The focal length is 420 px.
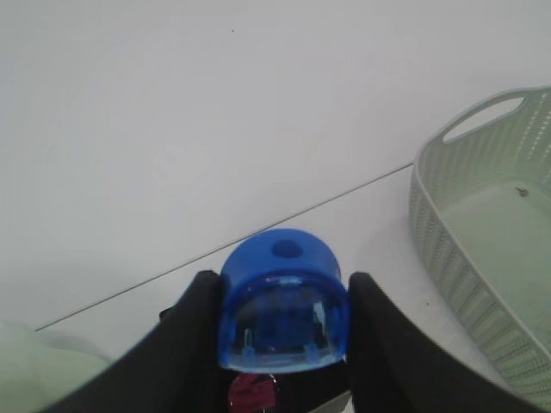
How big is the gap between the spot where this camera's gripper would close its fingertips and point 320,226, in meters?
0.23

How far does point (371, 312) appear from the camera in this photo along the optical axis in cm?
9.3

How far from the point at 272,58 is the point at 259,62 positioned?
0.01m

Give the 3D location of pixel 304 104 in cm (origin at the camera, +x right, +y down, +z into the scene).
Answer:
(2.8, -8.9, 43.0)

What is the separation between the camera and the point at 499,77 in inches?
16.81

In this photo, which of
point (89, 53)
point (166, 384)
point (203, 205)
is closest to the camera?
point (166, 384)

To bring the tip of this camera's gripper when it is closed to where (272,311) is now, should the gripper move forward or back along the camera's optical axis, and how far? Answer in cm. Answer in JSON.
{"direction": "back", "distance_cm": 2.0}

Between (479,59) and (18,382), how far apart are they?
488mm

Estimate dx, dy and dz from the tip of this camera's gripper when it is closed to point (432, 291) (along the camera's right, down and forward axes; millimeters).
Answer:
(114, 42, 196)

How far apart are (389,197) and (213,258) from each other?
0.514 feet

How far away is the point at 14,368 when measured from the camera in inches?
10.83

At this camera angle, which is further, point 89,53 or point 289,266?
point 89,53

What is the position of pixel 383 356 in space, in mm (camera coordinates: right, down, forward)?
(20, 30, 79)

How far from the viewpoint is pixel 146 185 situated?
39.0cm

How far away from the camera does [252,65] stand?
0.47 metres

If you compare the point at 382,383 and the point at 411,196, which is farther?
the point at 411,196

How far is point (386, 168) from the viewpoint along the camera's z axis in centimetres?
37.9

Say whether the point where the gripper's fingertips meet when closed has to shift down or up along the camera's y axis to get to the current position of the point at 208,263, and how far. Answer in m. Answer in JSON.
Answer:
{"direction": "down", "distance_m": 0.026}

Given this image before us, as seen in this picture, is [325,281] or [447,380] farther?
[325,281]

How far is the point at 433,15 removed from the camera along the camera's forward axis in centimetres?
48.6

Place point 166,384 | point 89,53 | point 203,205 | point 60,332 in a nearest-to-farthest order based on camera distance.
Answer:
point 166,384 < point 60,332 < point 203,205 < point 89,53

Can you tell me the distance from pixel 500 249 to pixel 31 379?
0.34 m

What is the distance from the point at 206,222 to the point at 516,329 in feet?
0.78

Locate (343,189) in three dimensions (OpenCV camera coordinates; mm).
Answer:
(59, -2, 371)

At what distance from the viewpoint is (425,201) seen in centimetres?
25.9

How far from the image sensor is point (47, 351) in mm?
268

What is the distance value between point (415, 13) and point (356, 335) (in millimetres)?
480
